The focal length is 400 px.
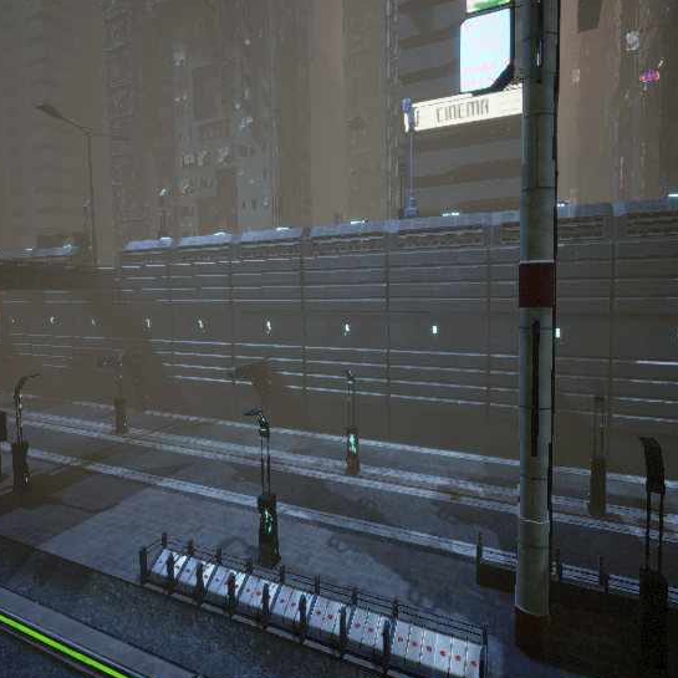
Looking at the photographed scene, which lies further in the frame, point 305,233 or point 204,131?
point 204,131

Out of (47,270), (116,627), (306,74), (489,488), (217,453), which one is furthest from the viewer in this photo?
(306,74)

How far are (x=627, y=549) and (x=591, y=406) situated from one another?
25.0 ft

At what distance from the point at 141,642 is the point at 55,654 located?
7.62ft

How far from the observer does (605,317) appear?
19.7m

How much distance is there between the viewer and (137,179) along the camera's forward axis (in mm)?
48086

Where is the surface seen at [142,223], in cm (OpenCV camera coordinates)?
(-2368, -1420, 4891)

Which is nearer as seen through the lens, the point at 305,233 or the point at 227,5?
the point at 305,233

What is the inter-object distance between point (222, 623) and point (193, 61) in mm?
54667

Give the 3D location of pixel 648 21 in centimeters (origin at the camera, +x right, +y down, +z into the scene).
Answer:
(3254, -3334, 3805)

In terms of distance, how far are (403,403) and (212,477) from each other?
11.5 m

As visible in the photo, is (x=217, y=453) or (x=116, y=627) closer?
(x=116, y=627)

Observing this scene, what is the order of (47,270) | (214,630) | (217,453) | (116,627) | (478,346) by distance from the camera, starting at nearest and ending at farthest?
(214,630) → (116,627) → (478,346) → (217,453) → (47,270)

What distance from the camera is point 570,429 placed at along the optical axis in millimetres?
21091

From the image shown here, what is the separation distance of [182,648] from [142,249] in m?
29.1

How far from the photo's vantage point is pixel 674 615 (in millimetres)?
10954

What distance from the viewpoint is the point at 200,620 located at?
12.8m

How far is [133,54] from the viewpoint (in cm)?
4645

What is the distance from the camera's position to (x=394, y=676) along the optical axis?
33.9ft

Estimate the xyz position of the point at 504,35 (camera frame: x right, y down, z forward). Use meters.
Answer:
(4.33, -7.94, 9.69)

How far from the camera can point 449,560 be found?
14.5 metres

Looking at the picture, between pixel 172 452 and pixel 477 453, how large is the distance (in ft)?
60.2

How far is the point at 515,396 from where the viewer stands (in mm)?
21873
